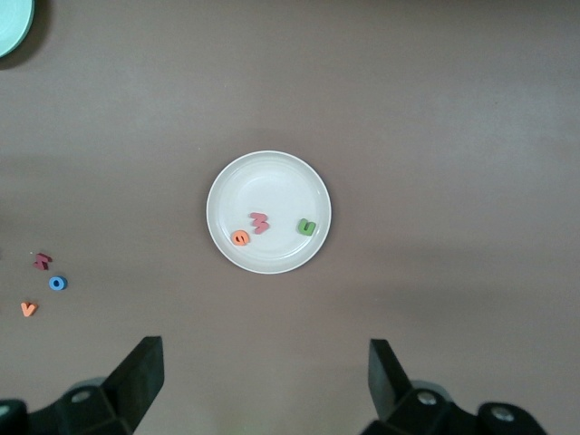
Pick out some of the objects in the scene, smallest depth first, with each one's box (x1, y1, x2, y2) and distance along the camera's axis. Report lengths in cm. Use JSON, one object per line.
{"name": "white plate", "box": [207, 150, 332, 274], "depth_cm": 57.0}
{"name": "orange letter", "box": [231, 230, 250, 246], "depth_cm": 58.1}

